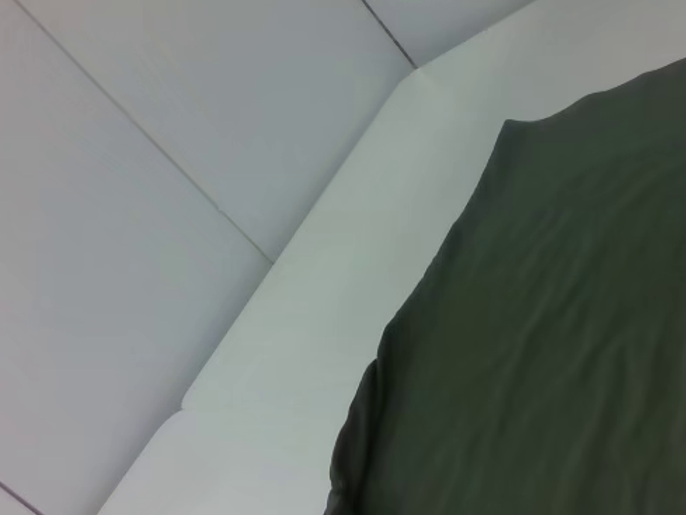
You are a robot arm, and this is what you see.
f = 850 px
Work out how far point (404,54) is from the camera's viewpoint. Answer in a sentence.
From the lens, point (404,54) is about 1210 mm away.
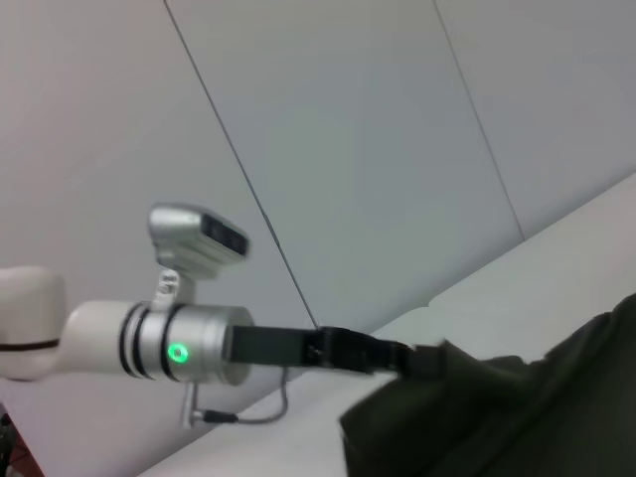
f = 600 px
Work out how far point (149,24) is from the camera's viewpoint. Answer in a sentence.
From the lens, point (149,24) is about 776 mm away.
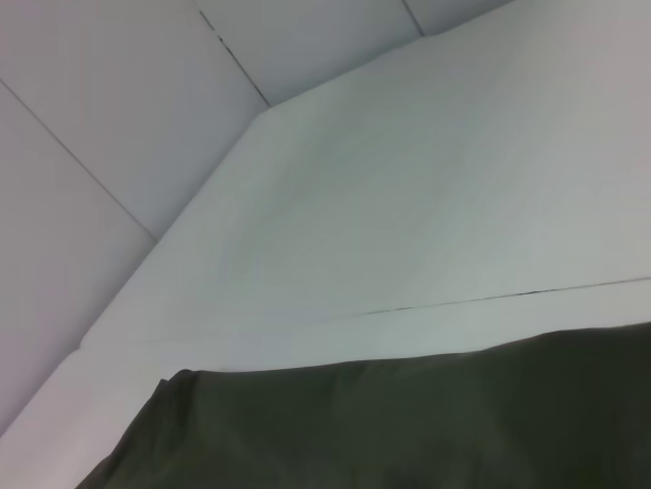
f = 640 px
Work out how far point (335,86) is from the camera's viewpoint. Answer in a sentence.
From the lens, point (335,86) is about 1121 mm away.
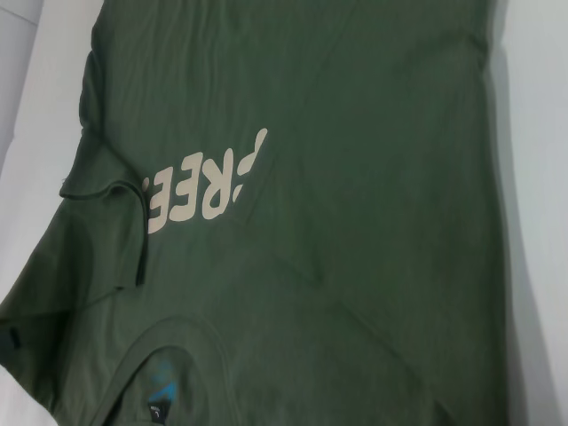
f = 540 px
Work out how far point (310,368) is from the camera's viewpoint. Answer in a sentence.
From the lens, point (310,368) is about 271 mm away.
